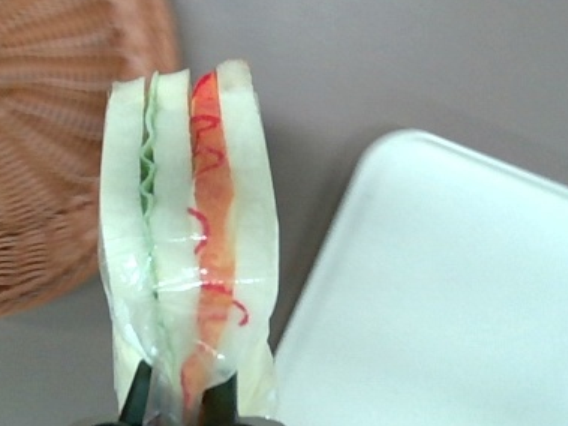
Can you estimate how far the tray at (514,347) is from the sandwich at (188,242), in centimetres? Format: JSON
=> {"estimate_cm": 34.8}
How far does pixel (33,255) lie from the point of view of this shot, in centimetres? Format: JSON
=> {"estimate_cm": 35.5}
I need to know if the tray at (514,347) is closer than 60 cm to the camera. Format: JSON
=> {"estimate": true}
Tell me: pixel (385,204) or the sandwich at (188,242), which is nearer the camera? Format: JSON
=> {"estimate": "sandwich at (188,242)"}
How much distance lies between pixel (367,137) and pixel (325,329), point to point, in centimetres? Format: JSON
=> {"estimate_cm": 13.7}
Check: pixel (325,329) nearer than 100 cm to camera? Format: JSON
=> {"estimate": true}
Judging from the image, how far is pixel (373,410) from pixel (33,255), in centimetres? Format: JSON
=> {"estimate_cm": 26.4}
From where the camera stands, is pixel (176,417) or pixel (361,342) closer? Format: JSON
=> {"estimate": "pixel (176,417)"}
